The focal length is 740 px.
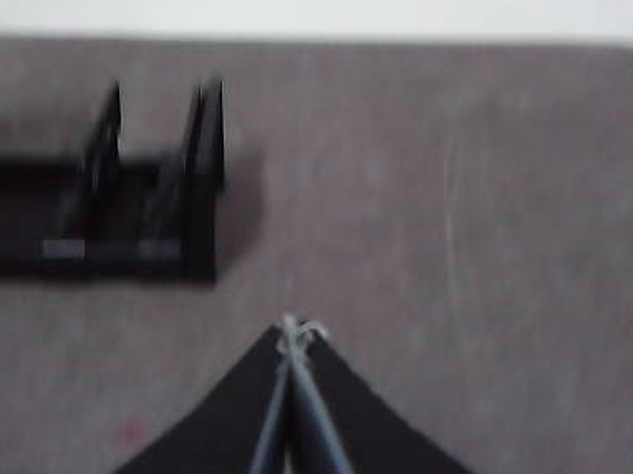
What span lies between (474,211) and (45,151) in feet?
0.992

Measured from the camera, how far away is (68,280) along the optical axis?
403 mm

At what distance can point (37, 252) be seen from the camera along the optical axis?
1.292ft

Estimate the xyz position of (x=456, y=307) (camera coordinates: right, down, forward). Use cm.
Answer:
(7.4, 3.7, 40.1)

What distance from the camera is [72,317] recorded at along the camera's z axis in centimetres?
38.1

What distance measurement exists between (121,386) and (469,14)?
0.547m

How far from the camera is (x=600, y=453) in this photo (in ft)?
1.062

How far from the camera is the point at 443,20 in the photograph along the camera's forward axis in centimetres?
74.2

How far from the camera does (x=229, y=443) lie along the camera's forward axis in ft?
0.294

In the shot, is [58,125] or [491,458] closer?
[491,458]

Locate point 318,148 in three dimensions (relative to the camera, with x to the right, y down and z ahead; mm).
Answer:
(2, -66, 548)

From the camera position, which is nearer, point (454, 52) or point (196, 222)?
point (196, 222)

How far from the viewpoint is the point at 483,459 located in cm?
31.7

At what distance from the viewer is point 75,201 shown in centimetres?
43.3

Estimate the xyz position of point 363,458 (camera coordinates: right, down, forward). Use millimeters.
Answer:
(5, 25, 88)

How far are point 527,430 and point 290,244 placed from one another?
0.569 feet

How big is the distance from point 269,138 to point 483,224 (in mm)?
178

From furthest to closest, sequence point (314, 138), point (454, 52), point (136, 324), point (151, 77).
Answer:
point (454, 52), point (151, 77), point (314, 138), point (136, 324)

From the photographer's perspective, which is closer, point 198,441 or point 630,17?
point 198,441

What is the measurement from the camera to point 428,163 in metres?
0.536

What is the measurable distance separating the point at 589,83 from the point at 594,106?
5.7cm

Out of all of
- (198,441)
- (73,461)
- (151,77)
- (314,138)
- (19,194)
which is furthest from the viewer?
(151,77)

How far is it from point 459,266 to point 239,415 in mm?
348
